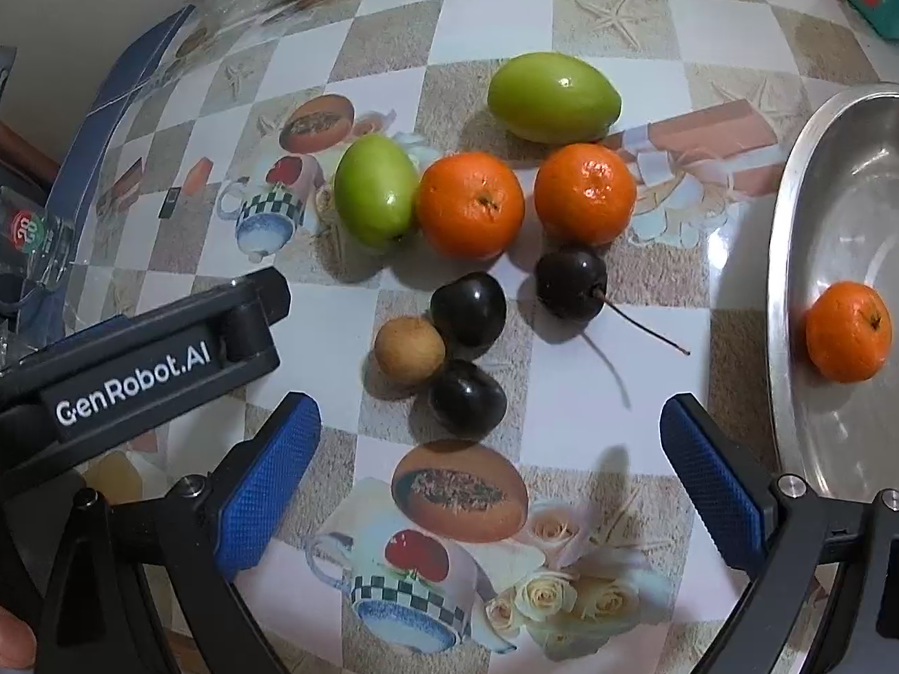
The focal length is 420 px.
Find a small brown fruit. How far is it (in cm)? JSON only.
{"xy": [410, 350], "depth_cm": 14.2}
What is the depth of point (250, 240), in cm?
20.4
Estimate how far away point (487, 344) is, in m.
0.150
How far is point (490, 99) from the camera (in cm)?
16.0
